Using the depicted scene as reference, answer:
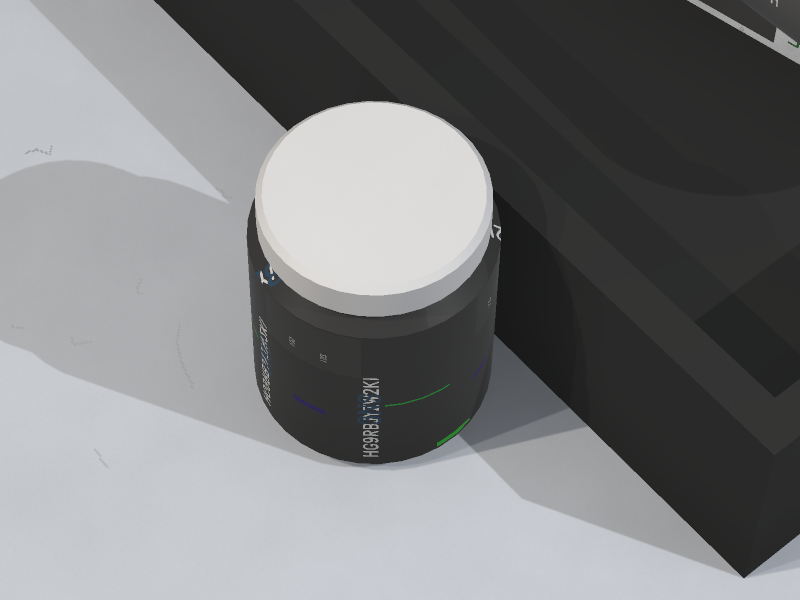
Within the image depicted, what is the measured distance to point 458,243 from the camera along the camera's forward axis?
2.604 feet

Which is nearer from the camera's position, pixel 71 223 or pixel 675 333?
pixel 675 333

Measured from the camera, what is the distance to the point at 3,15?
964 mm

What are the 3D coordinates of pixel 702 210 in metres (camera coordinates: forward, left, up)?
(0.918, -0.100, 0.030)

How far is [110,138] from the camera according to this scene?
93.5 cm

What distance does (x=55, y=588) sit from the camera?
2.761ft

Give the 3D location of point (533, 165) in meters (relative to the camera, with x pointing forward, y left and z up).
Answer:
(0.927, -0.045, 0.045)

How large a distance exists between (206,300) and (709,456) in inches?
7.11

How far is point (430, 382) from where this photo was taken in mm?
828

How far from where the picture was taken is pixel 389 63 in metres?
0.859

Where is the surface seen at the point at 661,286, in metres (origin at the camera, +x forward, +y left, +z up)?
(0.901, -0.085, 0.004)

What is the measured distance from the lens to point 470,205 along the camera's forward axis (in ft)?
2.628

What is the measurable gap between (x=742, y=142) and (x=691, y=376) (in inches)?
6.23

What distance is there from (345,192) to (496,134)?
0.142 m

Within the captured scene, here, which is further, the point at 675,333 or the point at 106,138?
the point at 106,138

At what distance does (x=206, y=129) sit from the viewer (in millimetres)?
938

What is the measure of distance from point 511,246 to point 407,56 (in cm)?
6.9

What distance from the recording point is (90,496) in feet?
2.819

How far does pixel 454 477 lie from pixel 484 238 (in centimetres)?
9.8

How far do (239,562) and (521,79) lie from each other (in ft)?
0.676
